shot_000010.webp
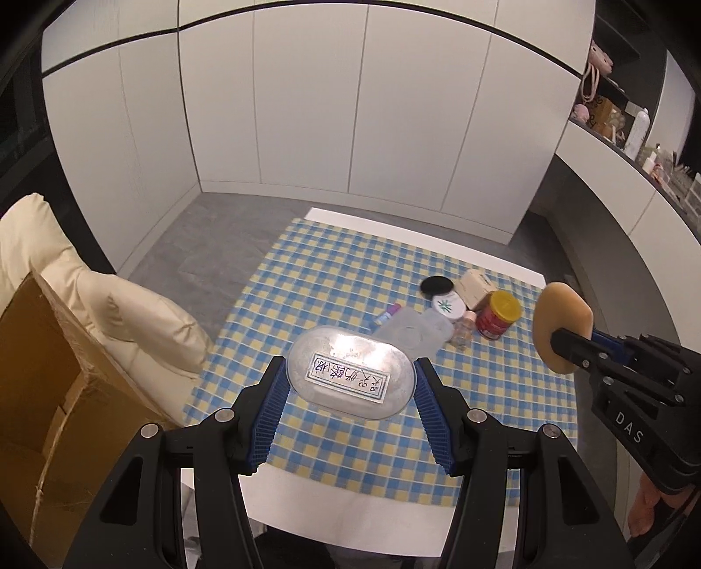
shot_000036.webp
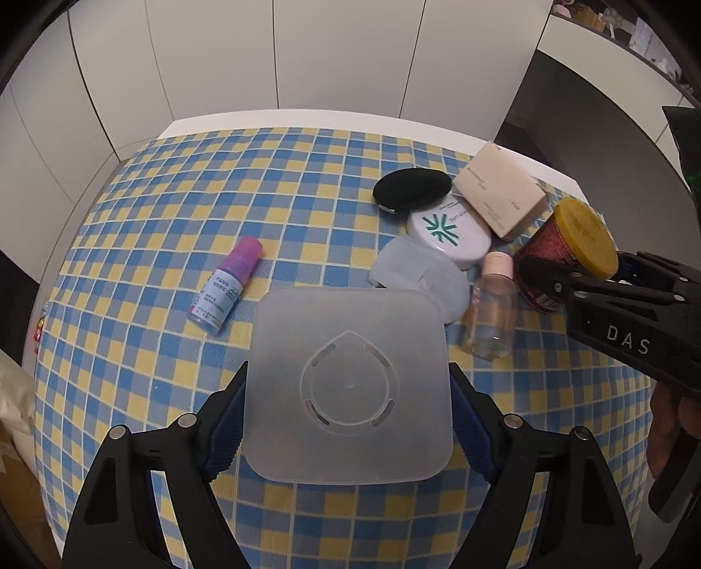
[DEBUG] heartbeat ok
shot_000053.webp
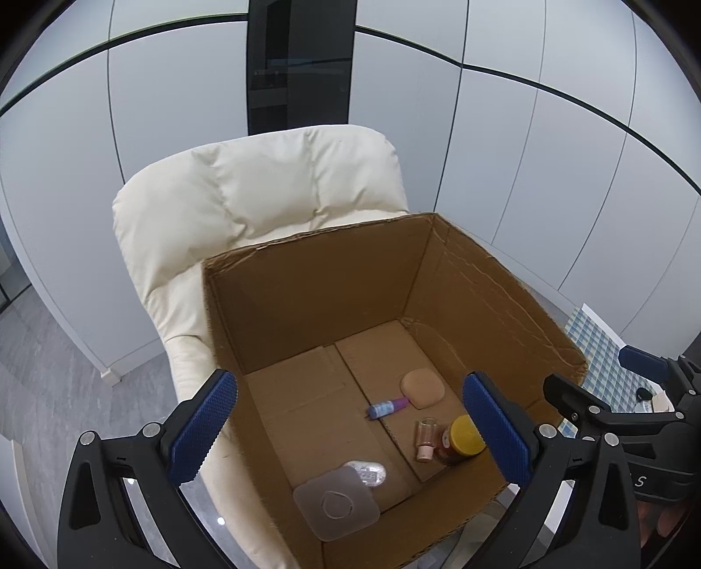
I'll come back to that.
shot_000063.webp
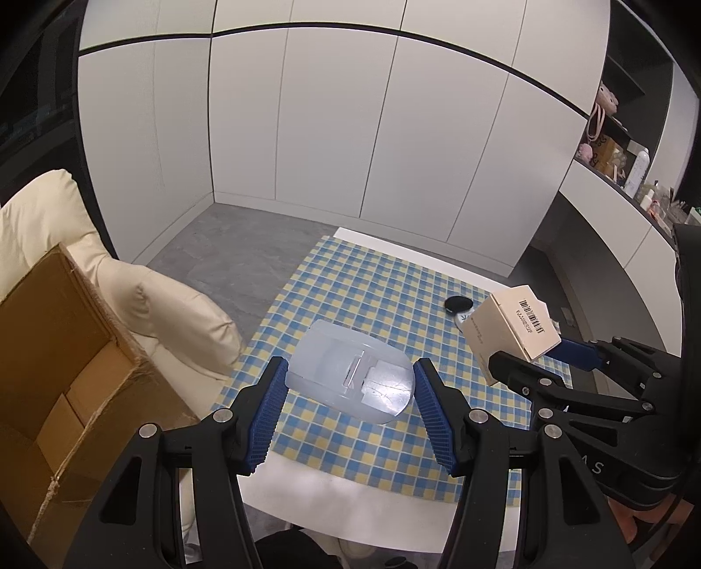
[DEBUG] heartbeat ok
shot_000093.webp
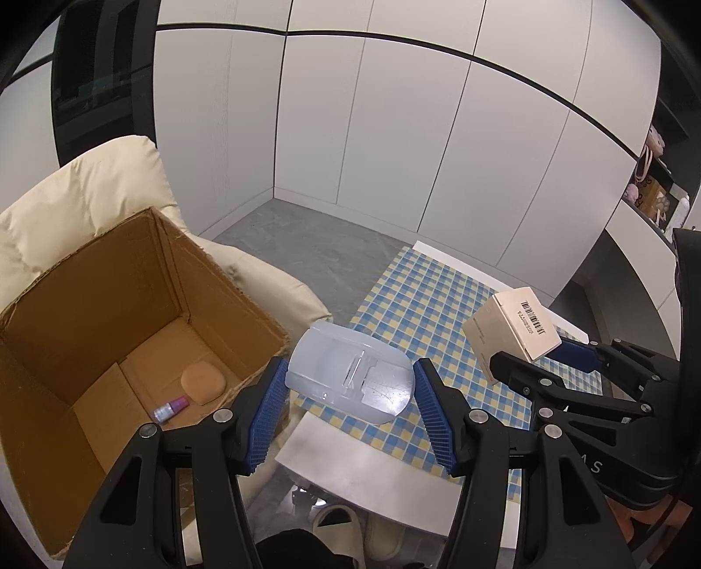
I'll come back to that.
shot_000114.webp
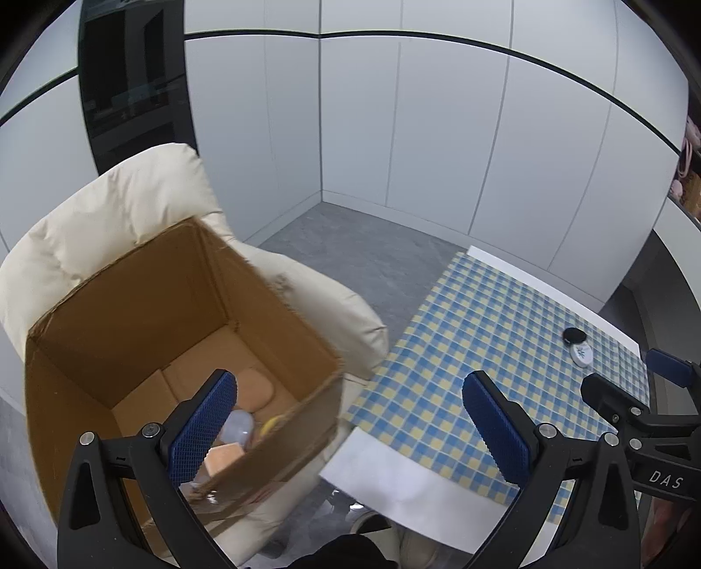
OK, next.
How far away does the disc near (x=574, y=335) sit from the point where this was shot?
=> approx. 0.363 meters
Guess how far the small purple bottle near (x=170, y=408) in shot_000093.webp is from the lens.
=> approx. 0.282 meters
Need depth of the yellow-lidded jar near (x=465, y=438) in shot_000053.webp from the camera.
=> approx. 0.271 meters
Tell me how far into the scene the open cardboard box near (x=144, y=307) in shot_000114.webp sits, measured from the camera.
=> approx. 0.287 meters
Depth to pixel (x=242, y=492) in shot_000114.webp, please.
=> approx. 0.166 meters
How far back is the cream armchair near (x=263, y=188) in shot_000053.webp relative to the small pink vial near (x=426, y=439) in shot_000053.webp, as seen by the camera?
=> approx. 0.077 meters
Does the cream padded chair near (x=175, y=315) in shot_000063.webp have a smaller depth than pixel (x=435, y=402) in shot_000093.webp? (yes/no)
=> no
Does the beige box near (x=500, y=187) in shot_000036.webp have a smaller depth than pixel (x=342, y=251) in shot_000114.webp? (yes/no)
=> yes
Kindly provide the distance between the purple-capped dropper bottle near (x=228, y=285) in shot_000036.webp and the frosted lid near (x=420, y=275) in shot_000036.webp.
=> approx. 0.101 meters
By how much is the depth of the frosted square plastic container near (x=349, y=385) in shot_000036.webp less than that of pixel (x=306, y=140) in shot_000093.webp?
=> 1.146 meters
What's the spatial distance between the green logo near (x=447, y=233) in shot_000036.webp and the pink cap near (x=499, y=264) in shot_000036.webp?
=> approx. 0.037 meters
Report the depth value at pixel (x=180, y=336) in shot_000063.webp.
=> approx. 0.325 meters
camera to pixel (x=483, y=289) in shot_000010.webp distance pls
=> approx. 0.375 meters
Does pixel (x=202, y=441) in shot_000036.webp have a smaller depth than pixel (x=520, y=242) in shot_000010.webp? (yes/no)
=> yes
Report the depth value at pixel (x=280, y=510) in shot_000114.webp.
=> approx. 0.267 meters
